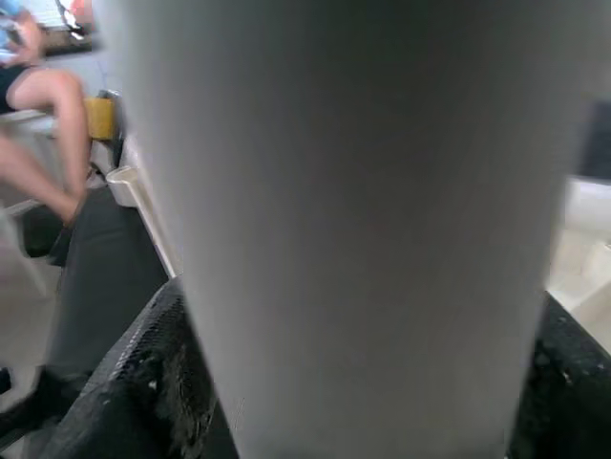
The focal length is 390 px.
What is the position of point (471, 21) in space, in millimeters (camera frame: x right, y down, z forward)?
(15, -19, 36)

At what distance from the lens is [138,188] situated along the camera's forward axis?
1.184ft

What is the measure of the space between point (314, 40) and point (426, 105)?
12 millimetres

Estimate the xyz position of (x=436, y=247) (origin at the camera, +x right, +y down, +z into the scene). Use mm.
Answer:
(16, 2, 46)

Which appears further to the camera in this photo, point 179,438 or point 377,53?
point 179,438

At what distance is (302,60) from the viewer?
0.036 metres

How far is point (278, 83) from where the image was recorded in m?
0.037

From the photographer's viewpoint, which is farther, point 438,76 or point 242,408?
point 242,408

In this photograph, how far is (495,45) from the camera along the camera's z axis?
37 millimetres

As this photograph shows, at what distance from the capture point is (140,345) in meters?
0.060

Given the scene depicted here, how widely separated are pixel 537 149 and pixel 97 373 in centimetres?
6.7

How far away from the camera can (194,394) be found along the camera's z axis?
0.068m

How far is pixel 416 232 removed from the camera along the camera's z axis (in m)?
0.044

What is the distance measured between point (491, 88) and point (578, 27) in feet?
0.033

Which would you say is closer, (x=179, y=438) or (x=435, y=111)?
(x=435, y=111)

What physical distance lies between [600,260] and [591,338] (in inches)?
8.61

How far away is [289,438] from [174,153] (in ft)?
0.151

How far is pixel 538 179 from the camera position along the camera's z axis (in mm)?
43

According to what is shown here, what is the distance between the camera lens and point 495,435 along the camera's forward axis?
64 millimetres

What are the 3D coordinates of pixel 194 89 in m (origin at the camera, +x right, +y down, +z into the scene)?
(-0.011, -0.014, 0.040)
